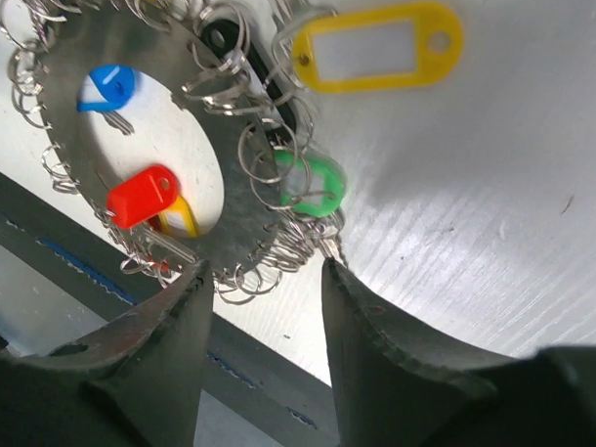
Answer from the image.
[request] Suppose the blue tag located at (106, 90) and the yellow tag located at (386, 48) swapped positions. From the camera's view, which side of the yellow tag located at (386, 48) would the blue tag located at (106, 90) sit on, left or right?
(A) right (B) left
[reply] A
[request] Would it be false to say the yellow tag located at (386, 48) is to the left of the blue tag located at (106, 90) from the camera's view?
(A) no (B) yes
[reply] B
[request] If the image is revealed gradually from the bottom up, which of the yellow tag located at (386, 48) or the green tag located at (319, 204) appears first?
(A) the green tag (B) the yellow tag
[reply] A
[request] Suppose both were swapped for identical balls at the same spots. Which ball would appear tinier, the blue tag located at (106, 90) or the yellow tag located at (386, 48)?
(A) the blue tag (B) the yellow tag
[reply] A
